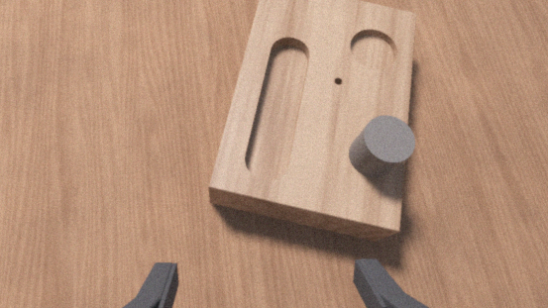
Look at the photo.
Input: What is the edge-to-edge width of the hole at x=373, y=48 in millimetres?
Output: 36
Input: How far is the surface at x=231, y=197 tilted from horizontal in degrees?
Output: 90
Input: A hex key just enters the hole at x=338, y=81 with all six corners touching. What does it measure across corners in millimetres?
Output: 6
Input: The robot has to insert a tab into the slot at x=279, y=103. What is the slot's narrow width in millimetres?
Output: 29
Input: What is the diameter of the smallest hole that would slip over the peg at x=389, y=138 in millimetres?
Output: 31
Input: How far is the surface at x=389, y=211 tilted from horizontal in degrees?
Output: 0
